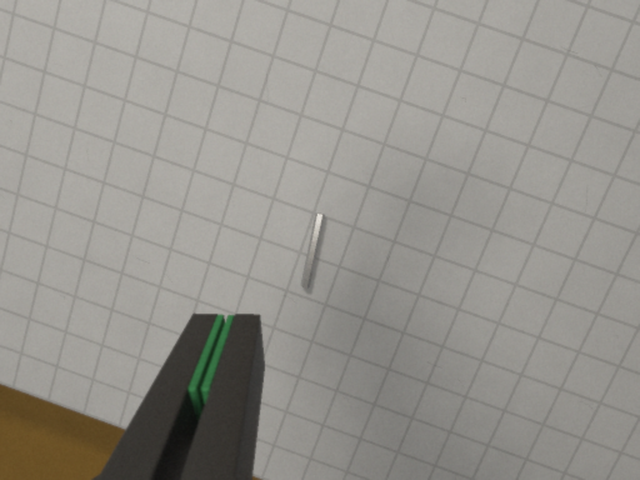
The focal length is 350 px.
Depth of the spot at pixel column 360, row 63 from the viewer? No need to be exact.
It's roughly 31 cm from the lens.
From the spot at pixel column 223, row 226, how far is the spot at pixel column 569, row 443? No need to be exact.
40 cm or so.
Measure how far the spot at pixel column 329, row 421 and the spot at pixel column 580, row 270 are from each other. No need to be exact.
Straight line: 28 cm.
